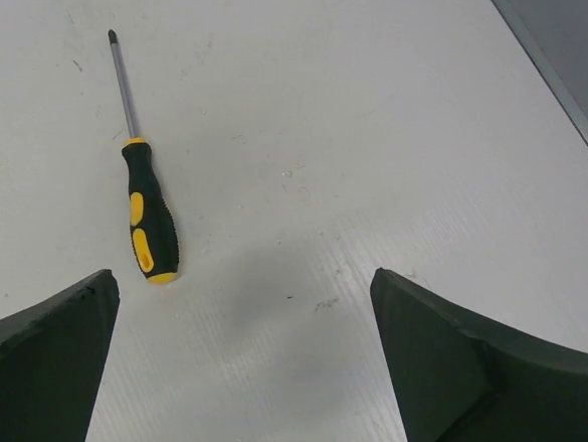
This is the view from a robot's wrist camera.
**Question:** What distance separates the point at column 559, row 162 from the table near column 386, row 134? In mm, please. Digits only.
**Answer:** 115

**Question:** Is the point at column 559, row 162 at less than 200 millimetres from the camera?
**Answer:** no

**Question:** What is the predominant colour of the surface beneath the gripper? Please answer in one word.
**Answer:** White

**Question:** What's the camera depth reading for the point at column 256, row 361? In mm, please. Digits only.
**Answer:** 287

**Question:** At what distance from the camera does the screwdriver near column 148, row 198 appear? In mm, please. Digits only.
**Answer:** 286

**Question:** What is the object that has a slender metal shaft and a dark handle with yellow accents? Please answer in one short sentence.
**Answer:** It is a screwdriver.

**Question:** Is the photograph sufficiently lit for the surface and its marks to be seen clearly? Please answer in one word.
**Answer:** Yes

